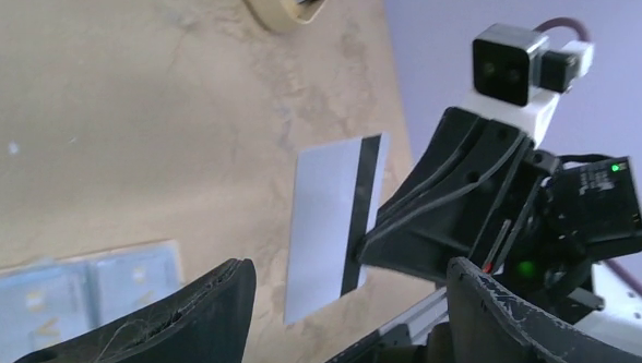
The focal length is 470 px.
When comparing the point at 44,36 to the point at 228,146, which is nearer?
the point at 44,36

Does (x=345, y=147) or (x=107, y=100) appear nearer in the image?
(x=345, y=147)

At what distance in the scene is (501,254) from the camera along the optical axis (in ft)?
0.876

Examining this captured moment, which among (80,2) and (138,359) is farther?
(80,2)

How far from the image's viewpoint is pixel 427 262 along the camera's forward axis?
0.260 metres

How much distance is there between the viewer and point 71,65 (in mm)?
348

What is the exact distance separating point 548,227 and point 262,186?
10.98 inches

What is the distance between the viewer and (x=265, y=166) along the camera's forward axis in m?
0.498

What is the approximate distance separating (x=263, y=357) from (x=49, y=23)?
31.8cm

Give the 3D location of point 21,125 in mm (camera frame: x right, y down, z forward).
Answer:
(-186, -35, 314)

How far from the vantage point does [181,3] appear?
44.4 centimetres

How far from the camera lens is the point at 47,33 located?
33.9 centimetres

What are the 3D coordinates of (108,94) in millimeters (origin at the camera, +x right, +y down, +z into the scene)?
(-156, -65, 368)

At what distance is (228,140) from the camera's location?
461 mm

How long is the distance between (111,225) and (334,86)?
37.4 centimetres

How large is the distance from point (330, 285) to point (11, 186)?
0.697 ft

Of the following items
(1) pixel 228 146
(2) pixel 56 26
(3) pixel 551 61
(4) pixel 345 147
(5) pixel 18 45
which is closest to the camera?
(4) pixel 345 147

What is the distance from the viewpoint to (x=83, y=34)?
36.0cm

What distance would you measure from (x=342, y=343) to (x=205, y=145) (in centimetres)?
28.1

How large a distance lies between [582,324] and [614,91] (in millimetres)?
444

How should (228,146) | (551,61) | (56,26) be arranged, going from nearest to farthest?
(551,61) < (56,26) < (228,146)

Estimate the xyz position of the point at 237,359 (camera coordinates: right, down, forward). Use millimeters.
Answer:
(-23, 49, 131)

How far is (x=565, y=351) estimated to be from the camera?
7.0cm
